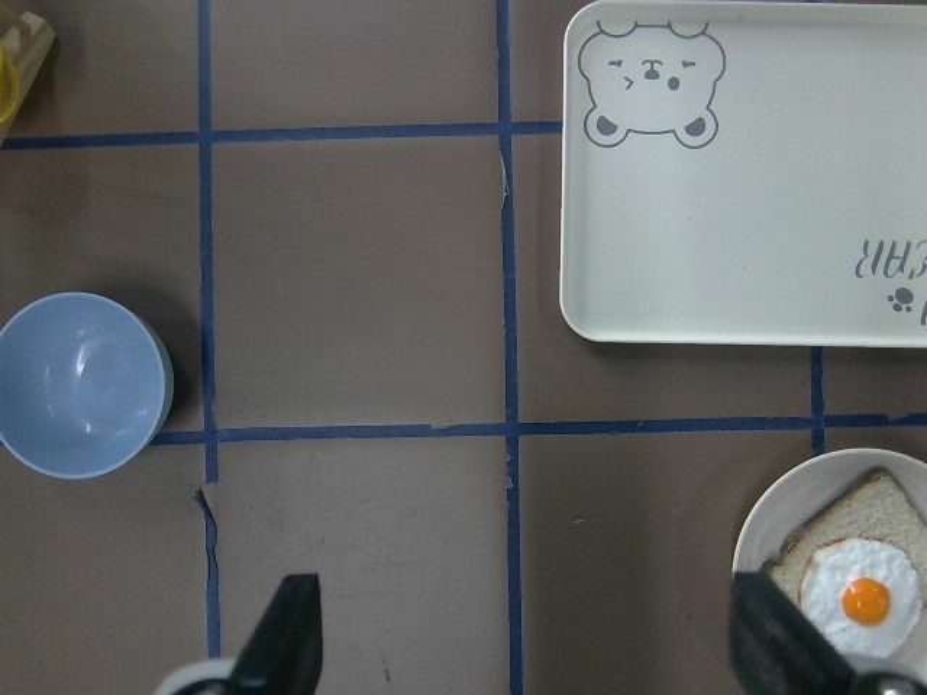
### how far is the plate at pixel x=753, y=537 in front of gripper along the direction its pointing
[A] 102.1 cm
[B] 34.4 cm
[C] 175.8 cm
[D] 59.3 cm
B

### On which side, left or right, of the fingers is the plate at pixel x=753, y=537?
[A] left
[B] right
B

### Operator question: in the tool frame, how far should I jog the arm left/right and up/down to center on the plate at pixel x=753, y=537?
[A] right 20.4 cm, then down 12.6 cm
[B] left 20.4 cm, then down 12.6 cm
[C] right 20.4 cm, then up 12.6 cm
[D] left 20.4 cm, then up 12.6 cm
A

